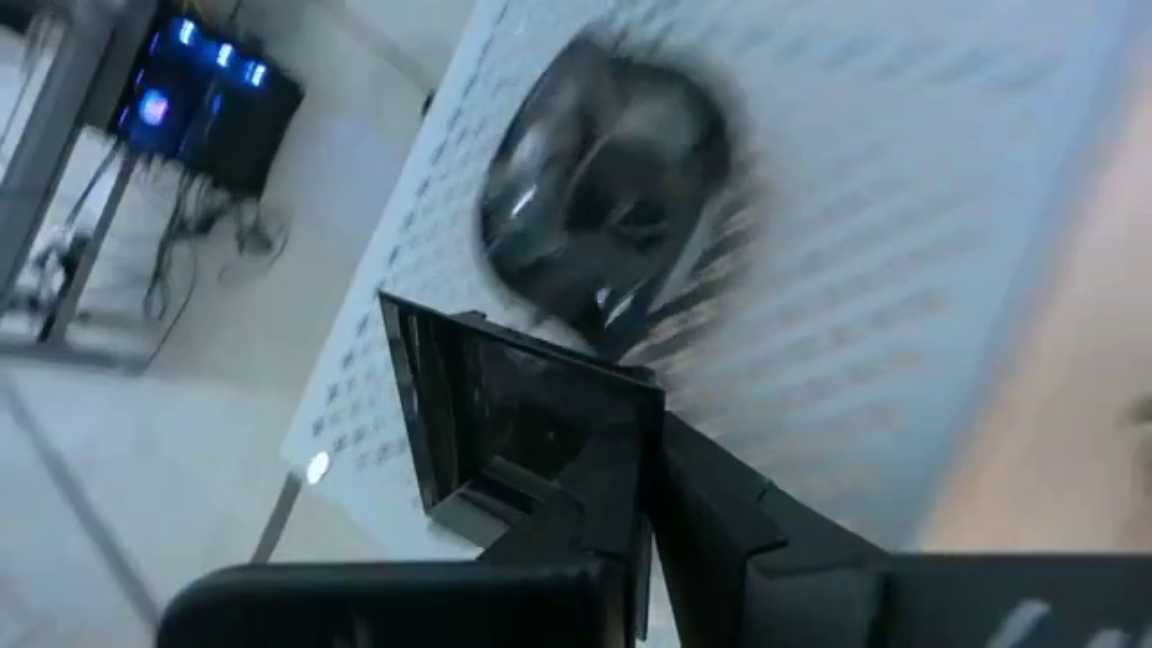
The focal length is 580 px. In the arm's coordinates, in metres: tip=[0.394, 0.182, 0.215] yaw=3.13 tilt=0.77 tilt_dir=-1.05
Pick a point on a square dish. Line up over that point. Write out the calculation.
Square dish: pixel (524, 423)
Spot straight below the gripper: (717, 456)
Offset right in the image ≈ -0.023 m
Offset up in the image ≈ 0.003 m
Image right, in the arm's axes = (cos(yaw), sin(yaw)) = (cos(3.13), sin(3.13)) = (-1.000, 0.012)
Image up, in the arm's axes = (-sin(yaw), cos(yaw)) = (-0.012, -1.000)
Move = offset right · image right + offset up · image up = -0.023 · (-1.000, 0.012) + 0.003 · (-0.012, -1.000) = (0.023, -0.003) m
Target = tip + move = (0.394, 0.182) + (0.023, -0.003) = (0.417, 0.179) m
Distance to move = √(0.023² + (-0.003)²) = 0.023 m
Lined up before the move (within 0.02 m)? 0.023 ≥ 0.02, so no
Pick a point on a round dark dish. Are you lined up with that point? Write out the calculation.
Round dark dish: pixel (603, 171)
Spot straight below the gripper: (717, 456)
Offset right in the image ≈ -0.024 m
Offset up in the image ≈ 0.084 m
Image right, in the arm's axes = (cos(yaw), sin(yaw)) = (cos(3.13), sin(3.13)) = (-1.000, 0.012)
Image up, in the arm's axes = (-sin(yaw), cos(yaw)) = (-0.012, -1.000)
Move = offset right · image right + offset up · image up = -0.024 · (-1.000, 0.012) + 0.084 · (-0.012, -1.000) = (0.023, -0.084) m
Target = tip + move = (0.394, 0.182) + (0.023, -0.084) = (0.417, 0.098) m
Distance to move = √(0.023² + (-0.084)²) = 0.087 m
Lined up (within 0.02 m)? 0.087 ≥ 0.02, so no
